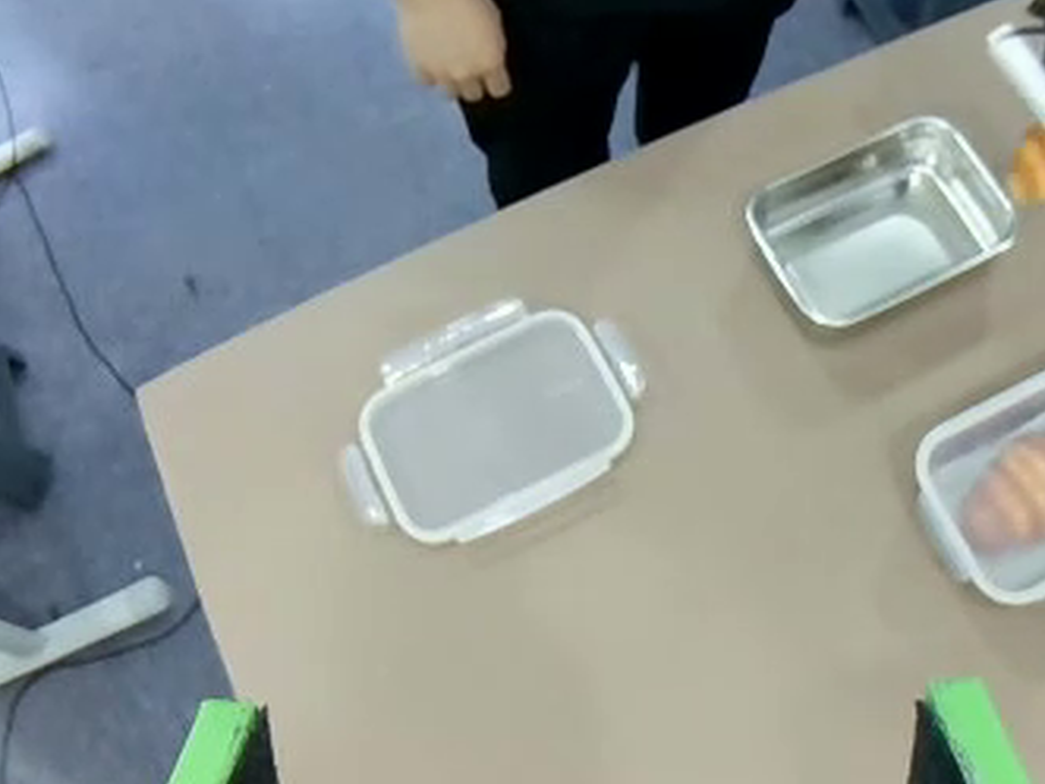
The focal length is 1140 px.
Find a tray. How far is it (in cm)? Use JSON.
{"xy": [873, 228], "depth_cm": 87.4}
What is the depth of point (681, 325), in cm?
85.6
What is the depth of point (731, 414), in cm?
82.6
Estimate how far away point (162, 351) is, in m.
1.900
